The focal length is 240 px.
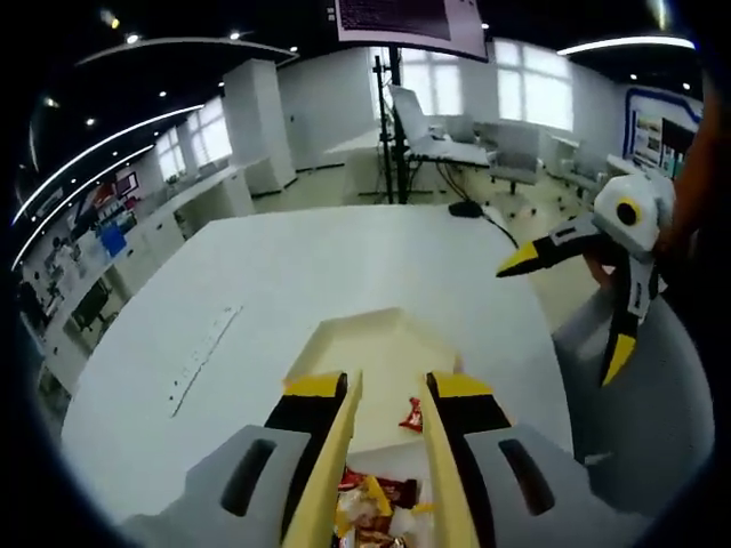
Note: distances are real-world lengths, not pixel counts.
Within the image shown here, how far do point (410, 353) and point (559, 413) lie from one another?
229mm

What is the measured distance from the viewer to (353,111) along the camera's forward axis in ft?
12.146

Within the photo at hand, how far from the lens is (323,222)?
27.66 inches

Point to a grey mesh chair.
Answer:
(640, 422)

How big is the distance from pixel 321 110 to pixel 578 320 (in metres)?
4.871

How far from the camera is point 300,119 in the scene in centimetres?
384.8

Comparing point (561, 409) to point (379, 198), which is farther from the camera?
point (379, 198)

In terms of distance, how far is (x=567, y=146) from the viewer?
2651 mm

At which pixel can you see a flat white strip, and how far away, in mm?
[203,356], 331 mm

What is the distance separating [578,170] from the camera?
212.3 cm

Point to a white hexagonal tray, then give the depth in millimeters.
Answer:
(371, 343), 341 millimeters

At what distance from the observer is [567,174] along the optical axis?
219.0cm

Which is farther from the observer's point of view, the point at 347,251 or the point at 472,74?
the point at 472,74

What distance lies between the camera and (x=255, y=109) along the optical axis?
113.89 inches

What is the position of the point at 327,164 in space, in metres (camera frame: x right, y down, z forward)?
(-1.137, -2.107, 4.419)

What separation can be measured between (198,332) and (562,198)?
377.4 cm

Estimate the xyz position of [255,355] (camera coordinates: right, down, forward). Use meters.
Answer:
(-0.210, 0.139, 0.337)

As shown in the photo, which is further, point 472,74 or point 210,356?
point 472,74

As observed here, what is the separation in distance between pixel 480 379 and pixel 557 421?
13.0 cm

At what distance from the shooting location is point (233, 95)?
270.7 centimetres
